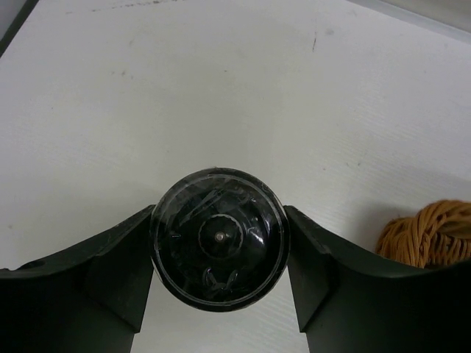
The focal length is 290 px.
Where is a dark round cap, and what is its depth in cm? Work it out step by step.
Position in the image: (218, 254)
Edges: (220, 168), (220, 310)
Apparent size = 310 - 168 = 142 px
True size ≈ 6.1 cm
Distance from the camera = focal length · true size / apparent size = 290 · 6.1 / 142 = 12.5 cm
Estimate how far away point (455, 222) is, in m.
0.207
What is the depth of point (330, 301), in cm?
7.7
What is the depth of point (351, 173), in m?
0.267
